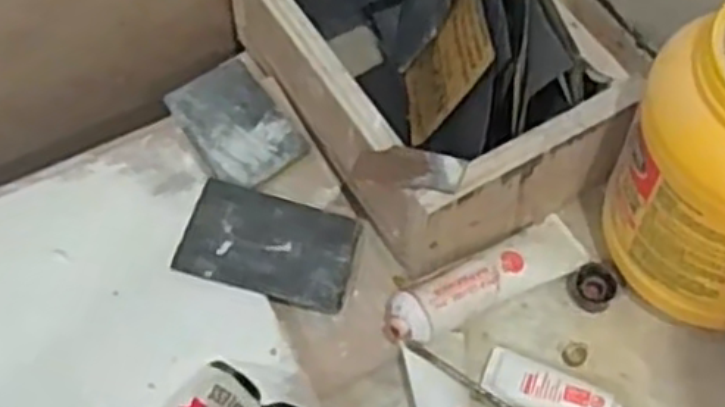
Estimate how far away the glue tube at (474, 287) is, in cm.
66.4
